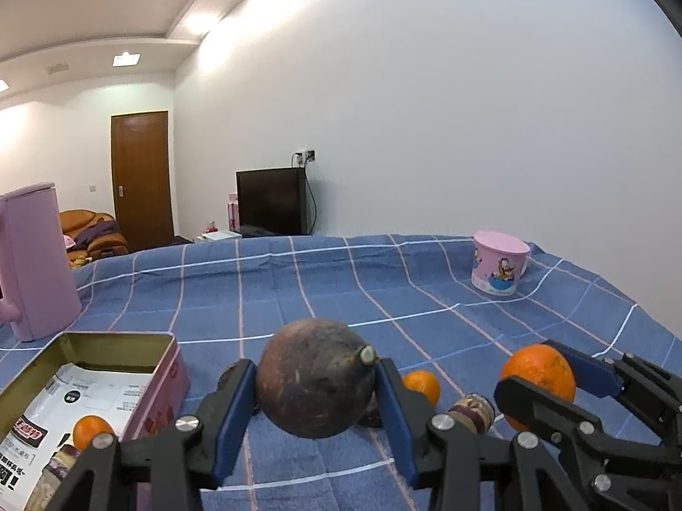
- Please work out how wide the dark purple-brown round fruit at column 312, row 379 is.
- 4.4 cm
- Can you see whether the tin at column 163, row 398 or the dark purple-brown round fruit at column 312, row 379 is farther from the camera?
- the tin
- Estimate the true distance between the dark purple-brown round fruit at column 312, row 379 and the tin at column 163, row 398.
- 14.8 cm
